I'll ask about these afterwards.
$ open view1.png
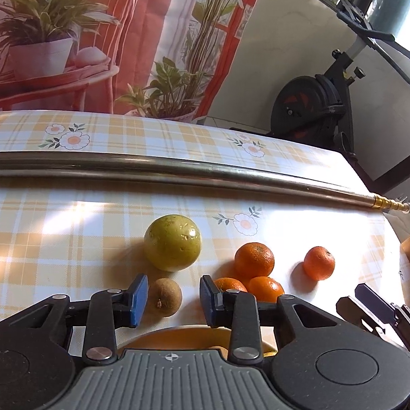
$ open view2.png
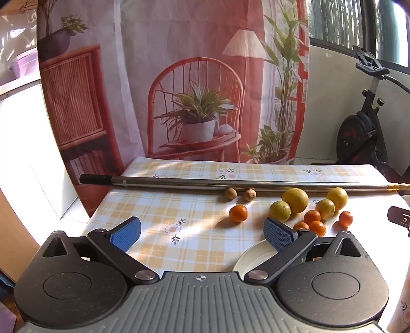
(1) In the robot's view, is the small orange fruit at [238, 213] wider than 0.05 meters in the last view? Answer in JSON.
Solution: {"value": false}
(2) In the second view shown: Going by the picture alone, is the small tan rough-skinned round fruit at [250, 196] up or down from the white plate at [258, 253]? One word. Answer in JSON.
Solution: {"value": "up"}
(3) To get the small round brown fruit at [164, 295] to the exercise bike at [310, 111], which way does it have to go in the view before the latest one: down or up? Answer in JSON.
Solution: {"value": "up"}
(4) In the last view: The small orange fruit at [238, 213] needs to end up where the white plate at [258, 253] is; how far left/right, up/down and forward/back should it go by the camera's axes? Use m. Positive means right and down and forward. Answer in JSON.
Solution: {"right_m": 0.024, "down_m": 0.057, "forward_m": -0.073}
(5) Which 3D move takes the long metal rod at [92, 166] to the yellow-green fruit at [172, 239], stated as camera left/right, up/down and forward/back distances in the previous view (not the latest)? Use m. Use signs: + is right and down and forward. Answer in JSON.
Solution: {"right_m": 0.078, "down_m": 0.068, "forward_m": -0.046}
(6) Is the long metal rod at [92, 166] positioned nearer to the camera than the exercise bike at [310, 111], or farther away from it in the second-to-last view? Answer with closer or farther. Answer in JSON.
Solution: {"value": "closer"}
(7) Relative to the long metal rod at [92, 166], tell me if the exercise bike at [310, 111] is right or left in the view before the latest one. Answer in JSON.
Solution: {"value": "right"}
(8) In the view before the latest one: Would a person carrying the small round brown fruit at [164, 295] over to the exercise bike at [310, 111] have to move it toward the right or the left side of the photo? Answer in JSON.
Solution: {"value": "right"}
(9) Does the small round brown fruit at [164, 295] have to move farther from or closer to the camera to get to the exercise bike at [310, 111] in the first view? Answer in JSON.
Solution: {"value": "farther"}
